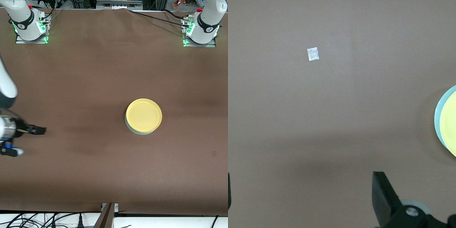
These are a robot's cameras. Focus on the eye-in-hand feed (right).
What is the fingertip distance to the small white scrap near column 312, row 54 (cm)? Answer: 42.3 centimetres
